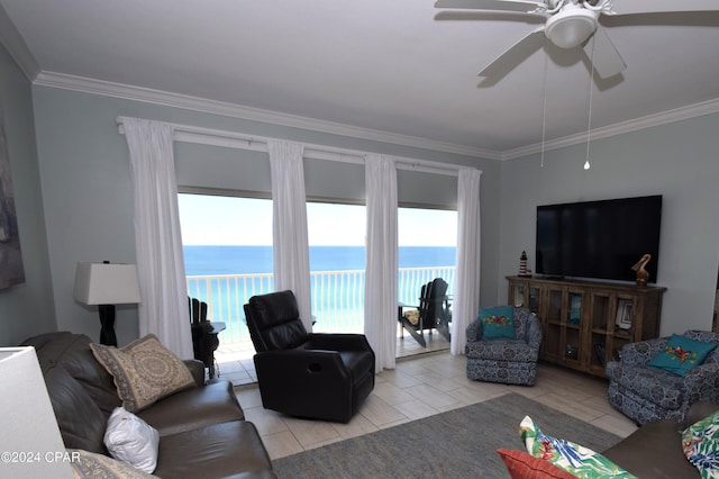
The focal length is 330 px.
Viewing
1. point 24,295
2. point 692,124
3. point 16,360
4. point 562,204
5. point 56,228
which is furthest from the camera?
point 562,204

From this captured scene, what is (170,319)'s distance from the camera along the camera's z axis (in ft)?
9.41

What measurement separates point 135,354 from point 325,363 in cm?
129

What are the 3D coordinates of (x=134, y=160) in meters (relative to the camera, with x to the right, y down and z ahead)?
(-1.88, -0.66, 2.73)

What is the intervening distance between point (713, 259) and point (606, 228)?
2.79 feet

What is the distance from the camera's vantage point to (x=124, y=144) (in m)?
2.77

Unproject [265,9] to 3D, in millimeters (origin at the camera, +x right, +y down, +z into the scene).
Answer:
(-508, -1244, 1772)

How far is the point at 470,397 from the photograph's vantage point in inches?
127

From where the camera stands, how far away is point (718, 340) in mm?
2619

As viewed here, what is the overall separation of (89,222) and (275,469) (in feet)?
7.92

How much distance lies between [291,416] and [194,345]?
3.79 ft

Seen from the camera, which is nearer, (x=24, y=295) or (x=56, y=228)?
(x=24, y=295)

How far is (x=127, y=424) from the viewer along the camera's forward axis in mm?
1448

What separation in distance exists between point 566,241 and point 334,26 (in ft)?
11.6

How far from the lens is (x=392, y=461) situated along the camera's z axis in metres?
2.24

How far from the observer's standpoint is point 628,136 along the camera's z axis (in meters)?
3.52

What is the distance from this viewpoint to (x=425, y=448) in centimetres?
240

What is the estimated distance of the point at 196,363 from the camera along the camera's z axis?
2.41 meters

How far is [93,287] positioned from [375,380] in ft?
9.02

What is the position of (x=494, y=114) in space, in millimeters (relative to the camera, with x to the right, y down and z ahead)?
(1365, -1263, 3299)

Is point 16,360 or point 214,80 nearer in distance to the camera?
point 16,360

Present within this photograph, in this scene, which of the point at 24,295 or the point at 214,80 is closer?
the point at 24,295

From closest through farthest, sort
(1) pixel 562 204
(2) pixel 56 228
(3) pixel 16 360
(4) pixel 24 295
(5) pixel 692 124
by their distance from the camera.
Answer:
(3) pixel 16 360 < (4) pixel 24 295 < (2) pixel 56 228 < (5) pixel 692 124 < (1) pixel 562 204
